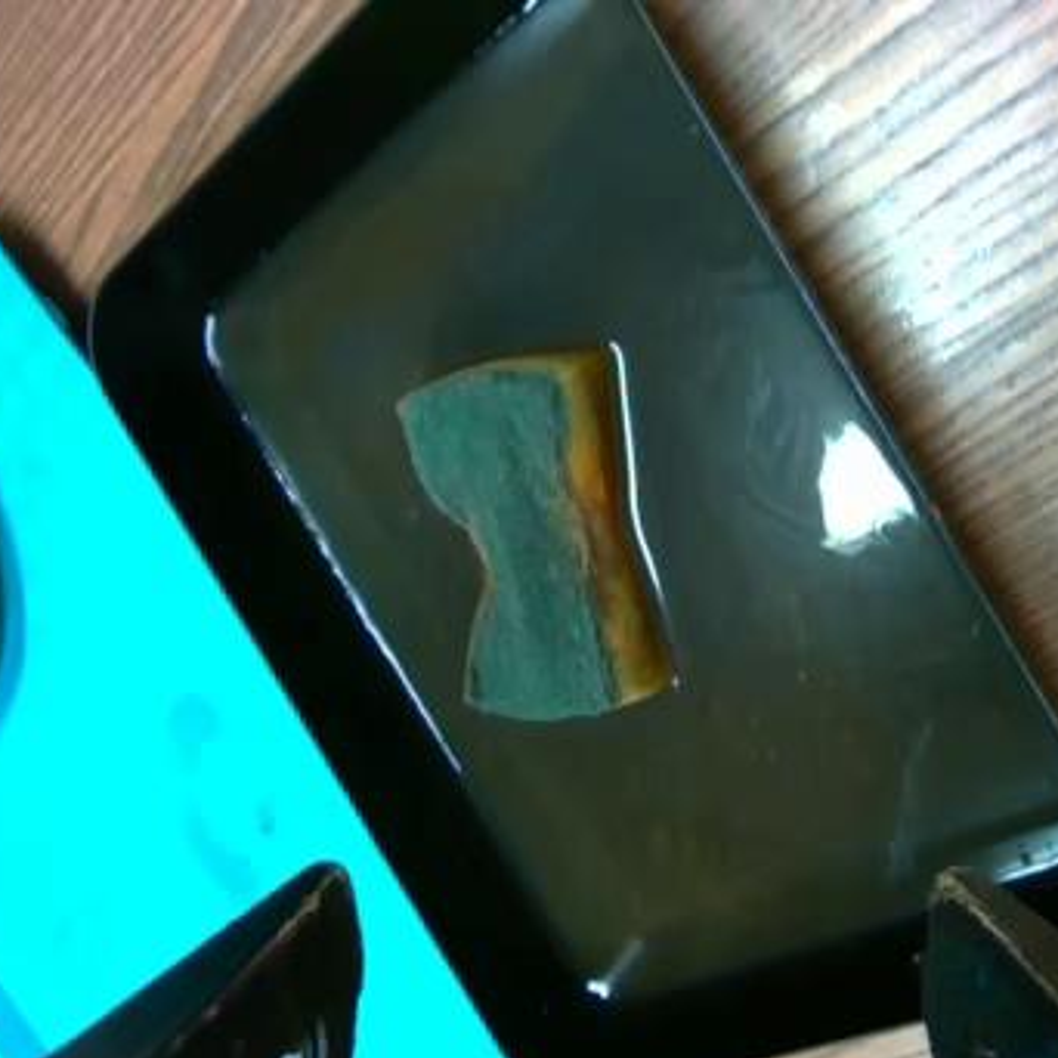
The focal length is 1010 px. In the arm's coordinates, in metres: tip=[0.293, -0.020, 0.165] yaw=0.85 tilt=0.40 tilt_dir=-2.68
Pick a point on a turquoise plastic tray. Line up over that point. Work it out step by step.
Turquoise plastic tray: at (128, 802)
Spot straight below the gripper: (891, 518)
Error right in the picture ≈ -0.282 m
Error up in the picture ≈ -0.144 m
Picture right, in the arm's axes = (cos(yaw), sin(yaw)) = (cos(0.85), sin(0.85)) = (0.660, 0.751)
Picture up, in the arm's axes = (-sin(yaw), cos(yaw)) = (-0.751, 0.660)
Move = error right × picture right + error up × picture up = -0.282 × (0.660, 0.751) + (-0.144) × (-0.751, 0.660) = (-0.078, -0.307) m
New position = tip + move = (0.293, -0.020) + (-0.078, -0.307) = (0.215, -0.327) m
Distance to move = √((-0.078)² + (-0.307)²) = 0.317 m
Lined up before moving (within 0.02 m)? 0.317 ≥ 0.02, so no
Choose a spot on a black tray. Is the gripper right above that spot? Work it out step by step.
Black tray: at (669, 855)
Spot straight below the gripper: (891, 518)
Error right in the picture ≈ -0.056 m
Error up in the picture ≈ -0.108 m
Picture right, in the arm's axes = (cos(yaw), sin(yaw)) = (cos(0.85), sin(0.85)) = (0.660, 0.751)
Picture up, in the arm's axes = (-sin(yaw), cos(yaw)) = (-0.751, 0.660)
Move = error right × picture right + error up × picture up = -0.056 × (0.660, 0.751) + (-0.108) × (-0.751, 0.660) = (0.044, -0.113) m
New position = tip + move = (0.293, -0.020) + (0.044, -0.113) = (0.337, -0.133) m
Distance to move = √(0.044² + (-0.113)²) = 0.121 m
Lined up (within 0.02 m)? 0.121 ≥ 0.02, so no
